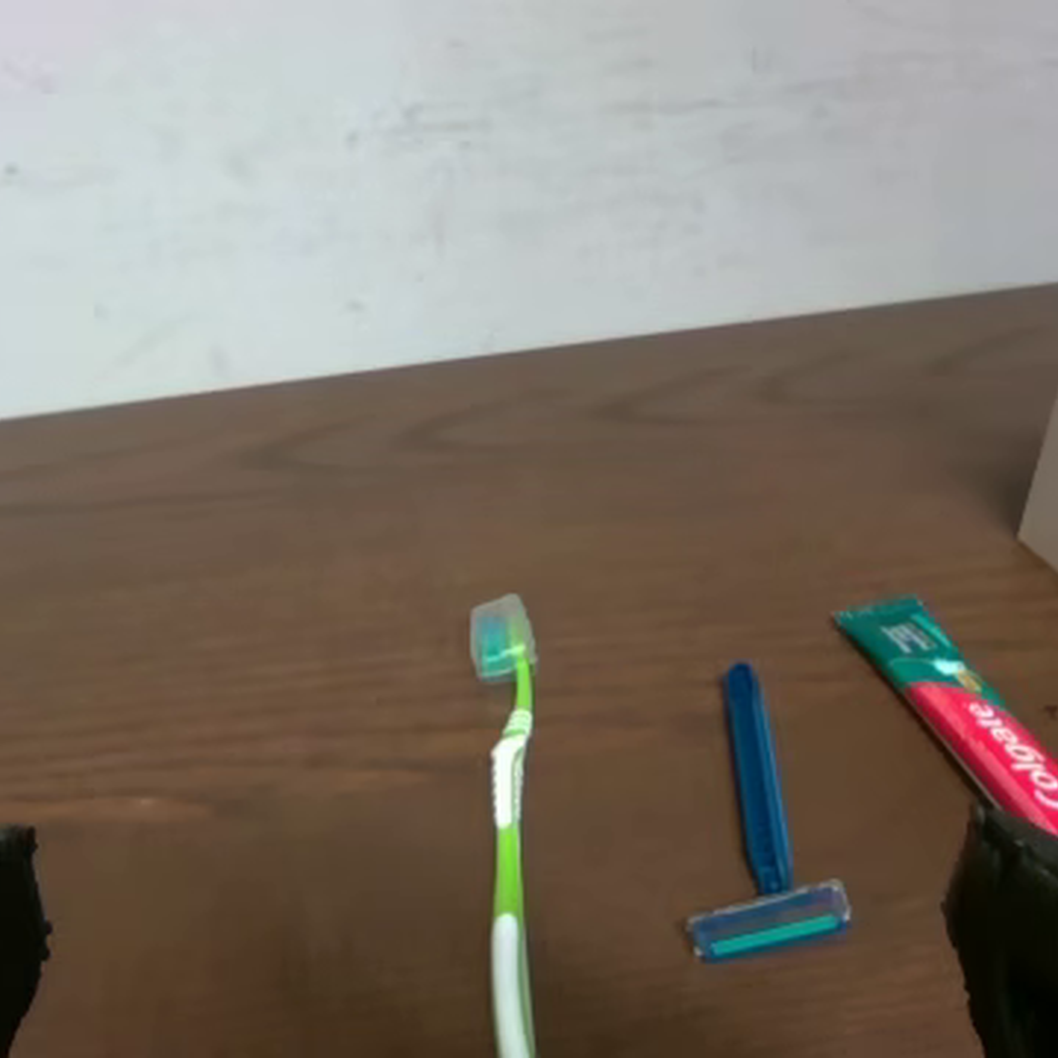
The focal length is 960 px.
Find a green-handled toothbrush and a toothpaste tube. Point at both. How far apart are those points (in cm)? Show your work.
Green-handled toothbrush: at (501, 621), depth ≈ 37.3 cm
Toothpaste tube: at (891, 630), depth ≈ 35.1 cm
Gap in the image plane ≈ 14.3 cm
Depth gap = 37.3 - 35.1 = 2.2 cm
Distance = sqrt(gap in the image plane^2 + depth gap^2) = sqrt(14.3^2 + 2.2^2) = 14.5 cm
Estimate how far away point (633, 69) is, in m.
0.539
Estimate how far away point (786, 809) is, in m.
0.302
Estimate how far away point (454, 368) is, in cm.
61.0
